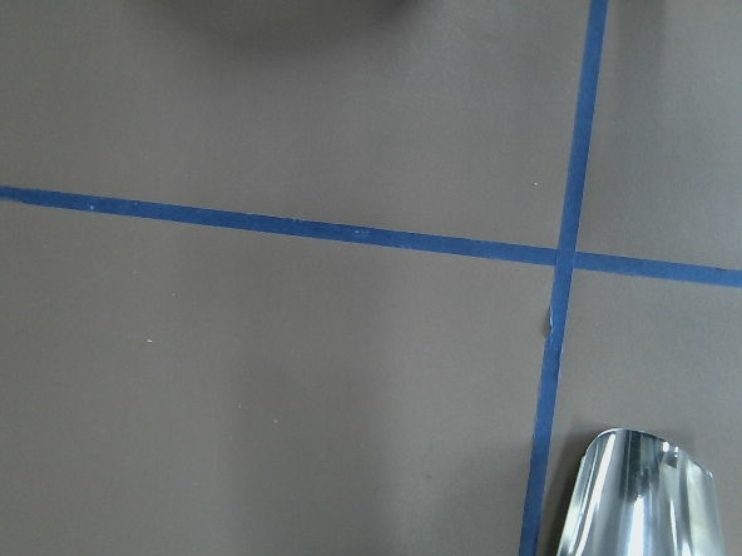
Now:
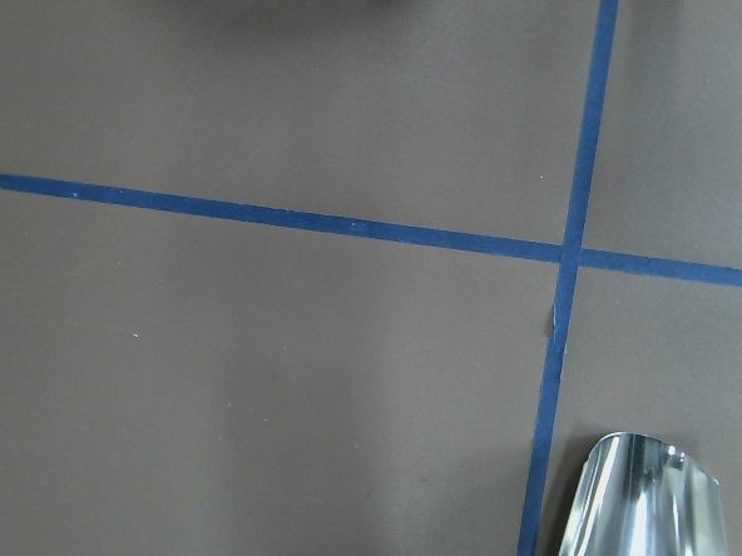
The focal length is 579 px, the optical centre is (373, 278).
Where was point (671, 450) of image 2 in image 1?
[665, 446]
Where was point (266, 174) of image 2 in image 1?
[273, 185]
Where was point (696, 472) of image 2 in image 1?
[690, 465]
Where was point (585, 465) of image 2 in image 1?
[583, 461]
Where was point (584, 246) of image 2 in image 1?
[578, 249]
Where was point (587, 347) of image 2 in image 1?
[583, 346]
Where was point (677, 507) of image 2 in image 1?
[673, 502]
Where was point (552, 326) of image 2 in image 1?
[548, 326]
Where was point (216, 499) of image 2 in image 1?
[228, 498]
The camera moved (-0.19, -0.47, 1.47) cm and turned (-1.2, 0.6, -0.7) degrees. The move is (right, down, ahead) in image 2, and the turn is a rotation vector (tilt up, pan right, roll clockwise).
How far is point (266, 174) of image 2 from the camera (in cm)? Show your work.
Match in image 1: (273, 185)
Lens distortion: small
With the camera's turn undone = (273, 185) rotated by (1.2, -0.6, 0.7) degrees = (268, 171)
Disparity in y = 171 - 174 = -3 px, too small to triangulate
Depth by eye: about 33.5 cm
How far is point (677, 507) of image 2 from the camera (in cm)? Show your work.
Match in image 1: (673, 502)
Lens distortion: small
With the camera's turn undone = (673, 502) rotated by (1.2, -0.6, 0.7) degrees = (660, 491)
Disparity in x = 660 - 677 = -17 px
Pixels from centre = 660 - 373 = 287 px
Depth = (focal length * move right - pixels from centre * move ahead) / disparity = (579 * (-0.19) - 287 * 1.47) / (-17) = (-110.01 - 421.89) / (-17) = -531.9 / (-17) = 31.3 cm
